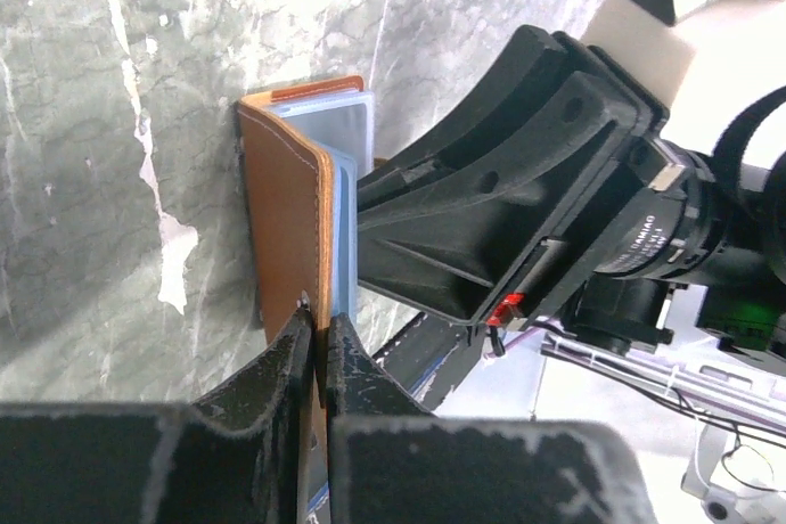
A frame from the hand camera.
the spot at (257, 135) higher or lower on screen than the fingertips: Higher
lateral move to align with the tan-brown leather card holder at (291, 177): Left: 1.0cm
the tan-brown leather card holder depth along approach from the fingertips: 2.7cm
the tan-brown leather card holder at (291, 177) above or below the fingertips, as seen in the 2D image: Above
